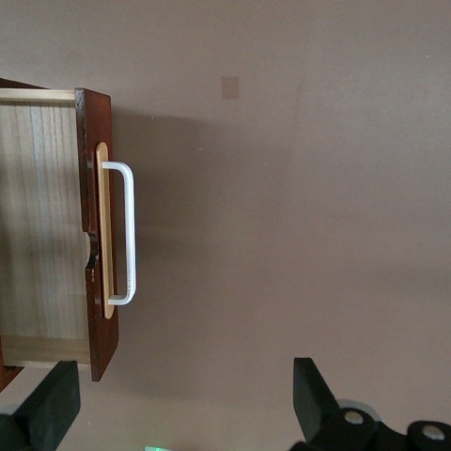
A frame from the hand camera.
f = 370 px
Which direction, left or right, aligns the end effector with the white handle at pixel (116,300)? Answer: Hmm, left.
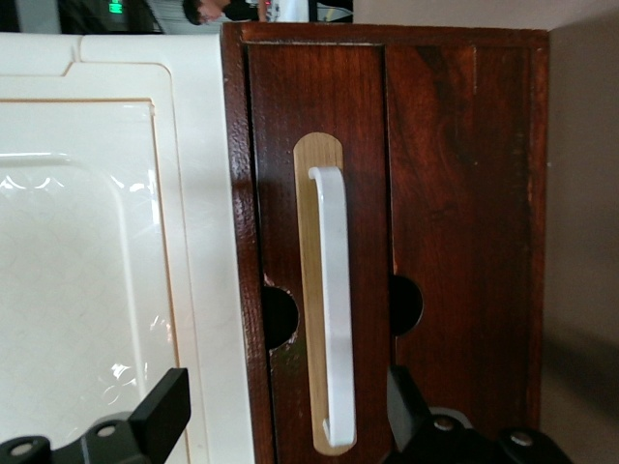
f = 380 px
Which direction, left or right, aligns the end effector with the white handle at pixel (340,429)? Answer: Hmm, right.
